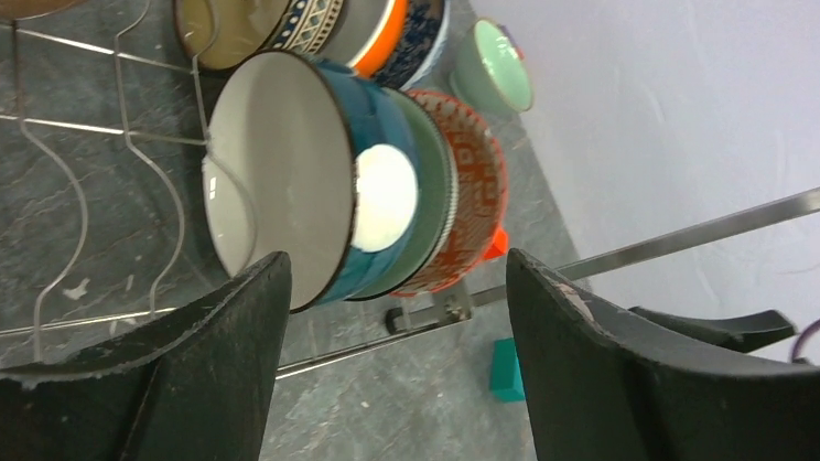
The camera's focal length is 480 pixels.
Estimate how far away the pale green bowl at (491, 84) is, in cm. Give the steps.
True span ≈ 9.3 cm
Opposite edges: (467, 35), (505, 111)
Span in pixels = √((505 - 467)² + (111 - 35)²) = 85 px
Depth = focal length × true span / span in pixels = 480 × 9.3 / 85 = 52.5 cm
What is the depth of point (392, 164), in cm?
18.4
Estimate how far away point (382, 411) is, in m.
0.323
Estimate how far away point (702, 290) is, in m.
0.630
